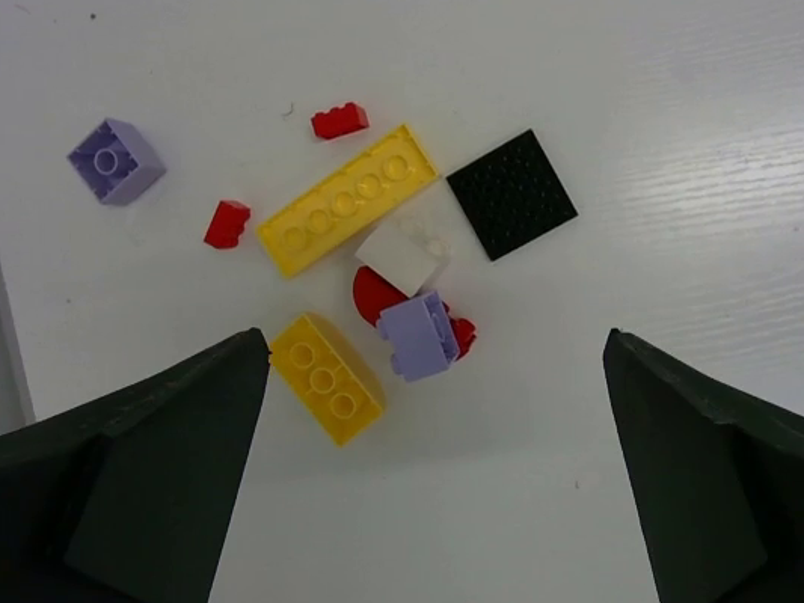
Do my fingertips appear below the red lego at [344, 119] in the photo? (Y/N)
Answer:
Y
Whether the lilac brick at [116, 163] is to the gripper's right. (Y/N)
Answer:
N
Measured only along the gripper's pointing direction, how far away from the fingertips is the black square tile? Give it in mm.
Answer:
130 mm
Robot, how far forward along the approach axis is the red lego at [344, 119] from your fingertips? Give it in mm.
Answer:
159 mm
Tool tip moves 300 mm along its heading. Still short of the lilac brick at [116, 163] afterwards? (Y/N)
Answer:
N
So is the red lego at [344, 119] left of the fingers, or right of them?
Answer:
left
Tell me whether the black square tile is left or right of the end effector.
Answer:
right
